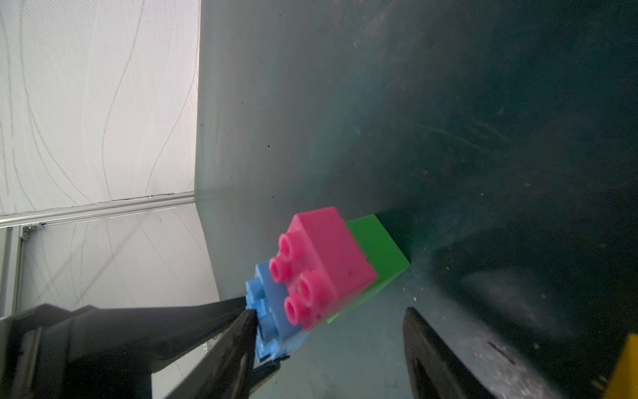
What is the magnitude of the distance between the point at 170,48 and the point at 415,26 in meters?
0.531

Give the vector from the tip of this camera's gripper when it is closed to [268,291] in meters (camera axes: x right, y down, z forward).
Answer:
(-0.026, -0.010, 0.006)

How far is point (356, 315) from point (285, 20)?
0.220 m

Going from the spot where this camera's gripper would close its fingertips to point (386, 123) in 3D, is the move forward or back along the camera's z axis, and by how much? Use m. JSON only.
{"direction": "forward", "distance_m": 0.021}

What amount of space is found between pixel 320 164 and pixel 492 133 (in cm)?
10.7

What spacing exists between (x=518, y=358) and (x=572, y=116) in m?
0.080

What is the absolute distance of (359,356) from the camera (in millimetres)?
157

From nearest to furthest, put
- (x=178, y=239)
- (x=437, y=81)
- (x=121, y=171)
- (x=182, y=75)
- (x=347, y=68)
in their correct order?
(x=437, y=81) < (x=347, y=68) < (x=182, y=75) < (x=121, y=171) < (x=178, y=239)

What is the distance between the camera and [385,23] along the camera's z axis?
0.362ft

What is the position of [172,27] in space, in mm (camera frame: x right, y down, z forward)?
(-289, -297, 424)

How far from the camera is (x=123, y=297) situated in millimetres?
624

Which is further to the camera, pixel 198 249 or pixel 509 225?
pixel 198 249

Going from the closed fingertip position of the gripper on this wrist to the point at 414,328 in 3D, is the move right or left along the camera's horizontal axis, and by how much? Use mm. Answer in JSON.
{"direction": "right", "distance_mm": 33}

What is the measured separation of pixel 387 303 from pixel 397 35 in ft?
0.431

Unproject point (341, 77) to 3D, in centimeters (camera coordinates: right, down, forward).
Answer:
(1.1, -6.8, 13.9)

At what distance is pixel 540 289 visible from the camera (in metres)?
0.075

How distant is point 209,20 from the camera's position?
1.220 feet

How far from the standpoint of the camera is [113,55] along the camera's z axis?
1.368ft

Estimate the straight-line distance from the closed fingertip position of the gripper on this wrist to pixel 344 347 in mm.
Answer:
96

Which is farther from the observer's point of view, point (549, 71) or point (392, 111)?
point (392, 111)

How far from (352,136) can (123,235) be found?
0.862 m

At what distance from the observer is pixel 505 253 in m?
0.082

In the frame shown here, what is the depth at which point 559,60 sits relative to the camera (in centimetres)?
6.5

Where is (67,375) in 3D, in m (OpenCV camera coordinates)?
(-0.099, 0.065, 0.087)

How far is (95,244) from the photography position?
2.156 ft

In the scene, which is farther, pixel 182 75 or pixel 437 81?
pixel 182 75

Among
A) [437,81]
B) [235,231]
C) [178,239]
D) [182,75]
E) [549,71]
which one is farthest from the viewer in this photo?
[178,239]
